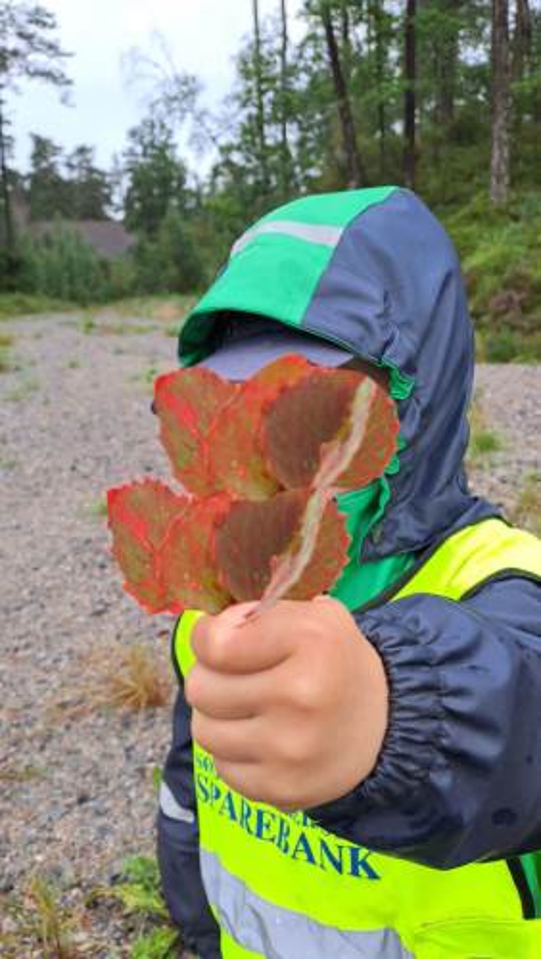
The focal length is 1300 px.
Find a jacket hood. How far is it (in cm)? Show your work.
Pixel: (378, 321)
Opposite edges: (298, 202), (474, 520)
Apparent span = sqrt((474 - 298)^2 + (520 - 202)^2) = 363 px
Real span ≈ 22.4 cm
Distance from the camera = focal length * real span / apparent span = 1300 * 22.4 / 363 = 80.2 cm
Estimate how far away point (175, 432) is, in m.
0.47
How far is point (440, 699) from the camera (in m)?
0.57
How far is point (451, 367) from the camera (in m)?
0.81
